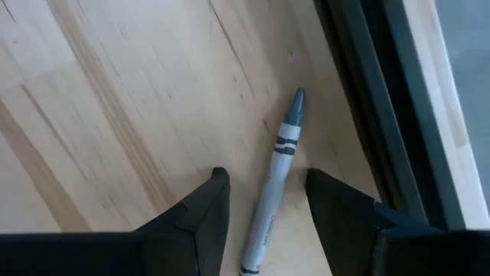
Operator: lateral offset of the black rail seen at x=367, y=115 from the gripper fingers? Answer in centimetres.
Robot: right 3.6 cm
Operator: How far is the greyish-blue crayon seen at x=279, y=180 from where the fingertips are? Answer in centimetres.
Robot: 0.9 cm
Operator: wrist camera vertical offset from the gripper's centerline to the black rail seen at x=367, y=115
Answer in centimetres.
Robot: up 3.0 cm
